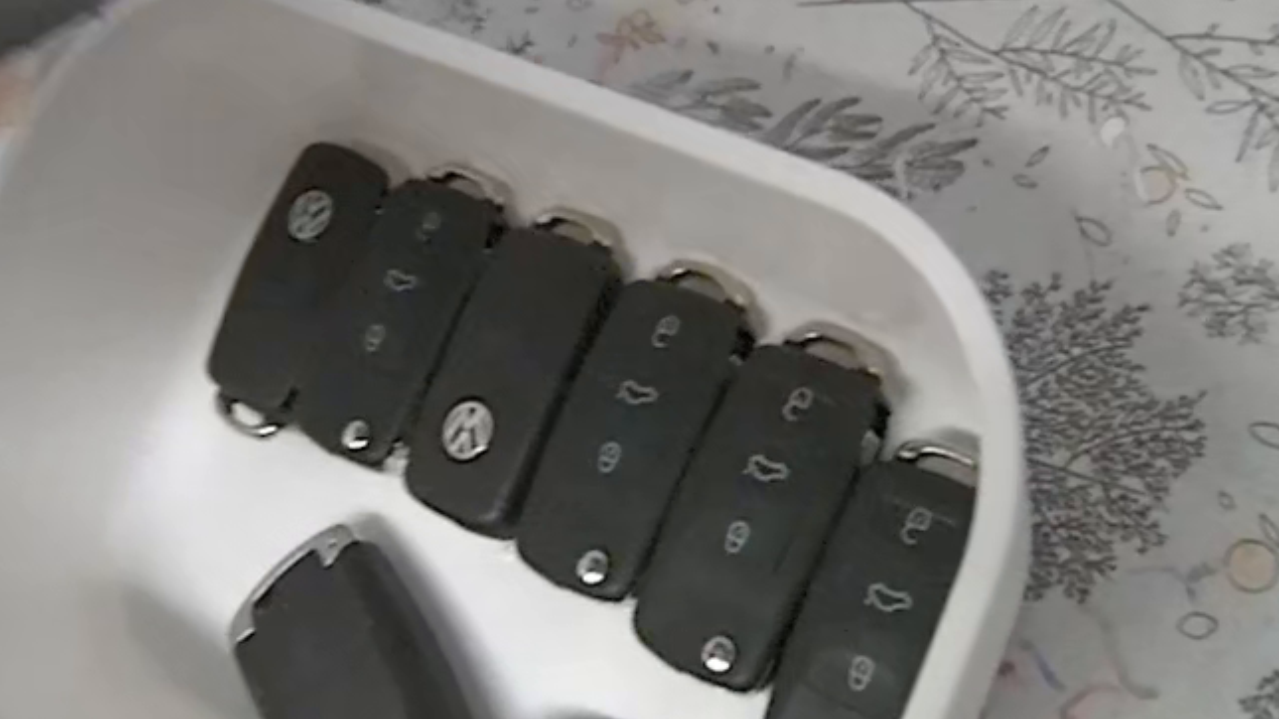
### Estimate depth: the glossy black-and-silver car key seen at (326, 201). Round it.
0.32 meters.

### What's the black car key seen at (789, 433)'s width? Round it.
0.03 meters.

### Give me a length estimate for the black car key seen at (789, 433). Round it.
0.06 meters.

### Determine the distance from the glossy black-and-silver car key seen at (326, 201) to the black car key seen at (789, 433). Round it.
0.14 meters.

